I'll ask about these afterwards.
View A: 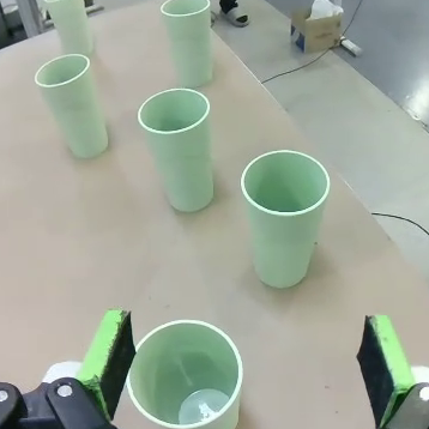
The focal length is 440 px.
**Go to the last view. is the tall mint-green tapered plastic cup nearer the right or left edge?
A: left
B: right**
B

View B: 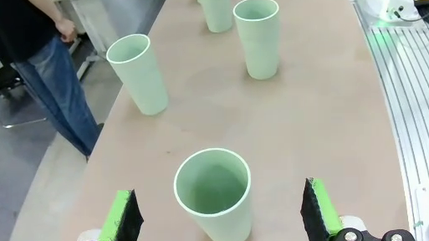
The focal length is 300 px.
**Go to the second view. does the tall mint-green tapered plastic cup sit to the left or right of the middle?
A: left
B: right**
A

